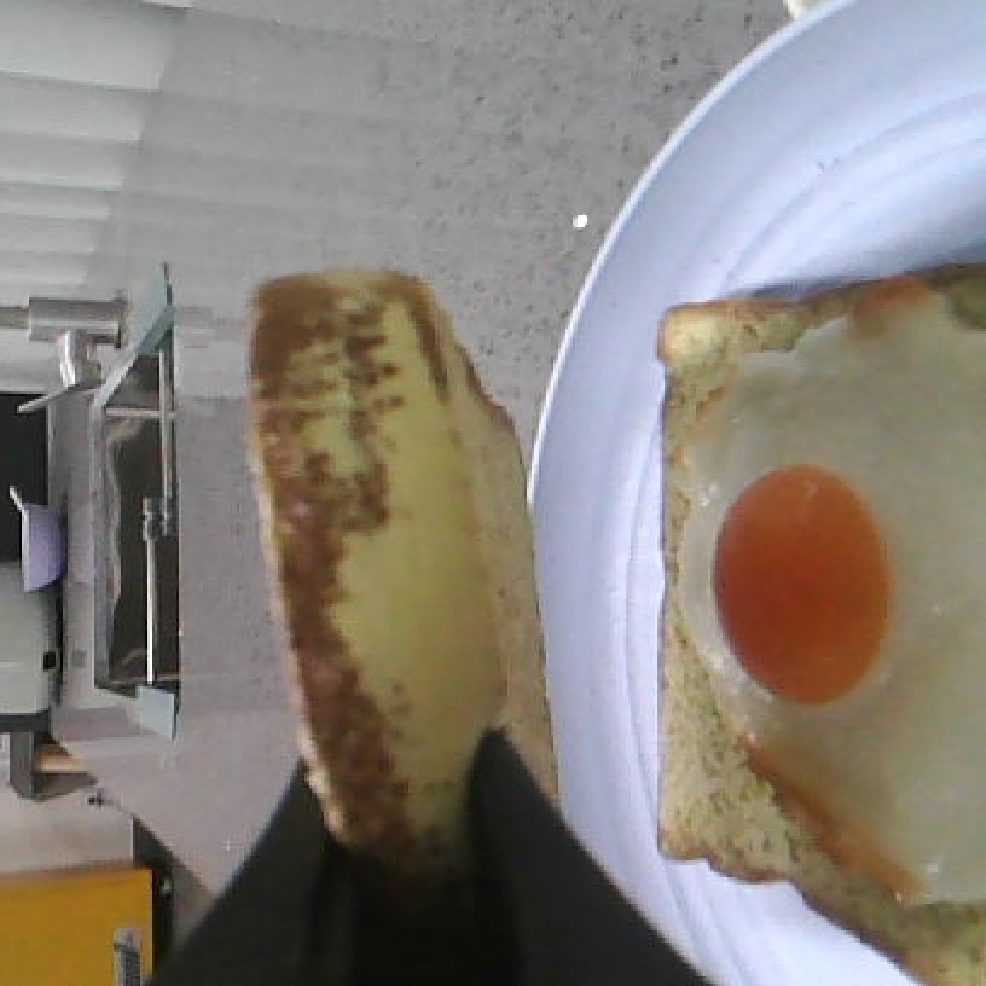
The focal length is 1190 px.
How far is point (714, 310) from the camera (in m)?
0.234
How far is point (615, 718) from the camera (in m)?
0.285
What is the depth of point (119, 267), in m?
1.207
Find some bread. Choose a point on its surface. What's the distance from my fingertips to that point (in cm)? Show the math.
Where the fingertips would meet: at (419, 839), depth ≈ 11.7 cm
Bread: at (383, 450), depth ≈ 9.1 cm
Ahead = object depth - fingertip depth = 9.1 - 11.7 = -2.6 cm
Right of the fingertips ≈ -0.3 cm
Down from the fingertips ≈ -3.7 cm
Straight-line distance = √(ahead² + right² + down²) = √((-2.6)² + (-0.3)² + (-3.7)²) = 4.5 cm
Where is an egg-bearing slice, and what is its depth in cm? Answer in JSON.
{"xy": [924, 595], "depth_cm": 16.8}
